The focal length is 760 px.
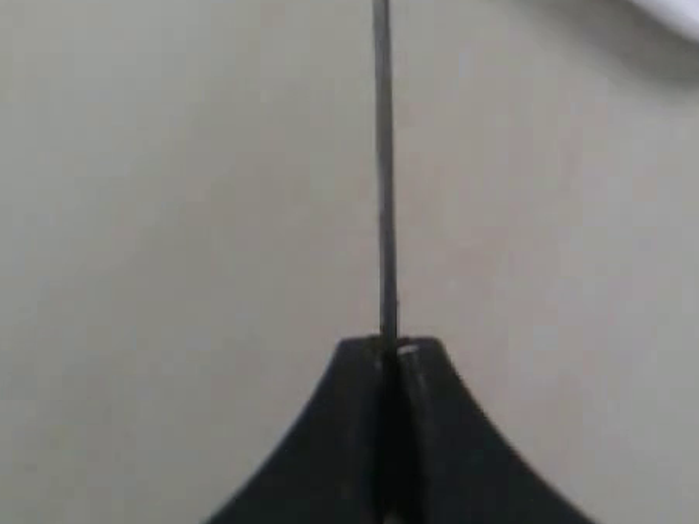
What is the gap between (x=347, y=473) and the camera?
8.1cm

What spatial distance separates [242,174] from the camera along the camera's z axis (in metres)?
0.242

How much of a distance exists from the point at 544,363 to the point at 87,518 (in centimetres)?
15.5

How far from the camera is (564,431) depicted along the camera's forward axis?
0.257 m

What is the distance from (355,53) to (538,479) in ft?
0.589

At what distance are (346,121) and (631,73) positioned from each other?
0.306ft

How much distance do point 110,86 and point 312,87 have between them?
6.2 centimetres

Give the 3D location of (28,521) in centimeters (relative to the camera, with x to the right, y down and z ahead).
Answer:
(-10.2, 8.2, 25.9)

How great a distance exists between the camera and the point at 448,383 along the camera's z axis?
10.1 cm

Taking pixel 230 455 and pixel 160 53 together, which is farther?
pixel 230 455

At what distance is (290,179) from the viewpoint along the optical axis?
0.795ft

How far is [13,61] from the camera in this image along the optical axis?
0.773 ft

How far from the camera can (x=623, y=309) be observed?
25.1 centimetres

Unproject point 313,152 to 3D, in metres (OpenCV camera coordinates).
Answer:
(-0.011, -0.035, 0.241)

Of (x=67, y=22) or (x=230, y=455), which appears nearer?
(x=67, y=22)

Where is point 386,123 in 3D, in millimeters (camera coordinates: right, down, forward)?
(12, -44, 240)

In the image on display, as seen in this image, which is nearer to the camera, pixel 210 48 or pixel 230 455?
pixel 210 48

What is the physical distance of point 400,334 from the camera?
0.823 ft

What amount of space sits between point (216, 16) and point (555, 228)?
0.127 meters

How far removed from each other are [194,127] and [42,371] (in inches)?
3.57

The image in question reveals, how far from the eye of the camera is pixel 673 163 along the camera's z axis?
0.244 metres
